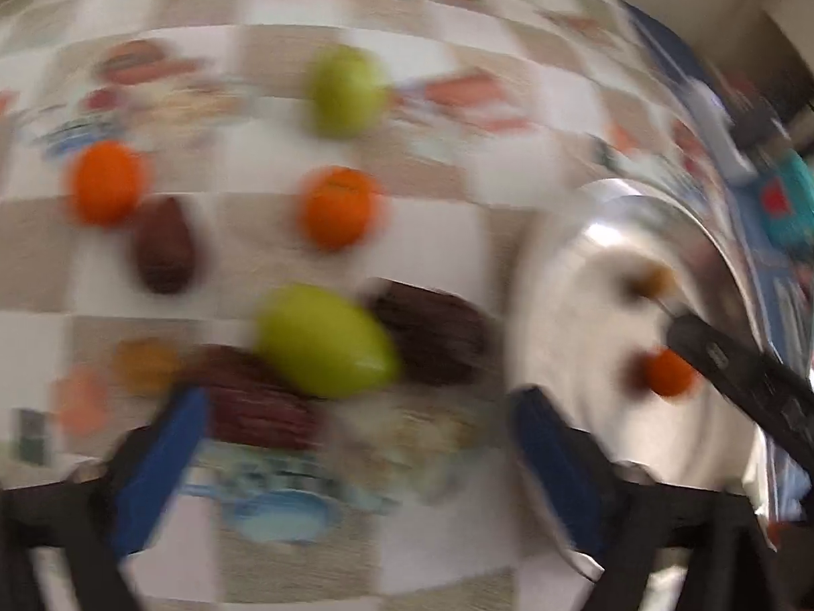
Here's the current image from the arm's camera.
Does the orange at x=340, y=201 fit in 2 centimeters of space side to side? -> no
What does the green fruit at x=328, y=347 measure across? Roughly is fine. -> 4 centimeters
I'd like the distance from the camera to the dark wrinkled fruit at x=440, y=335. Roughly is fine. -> 15 centimeters
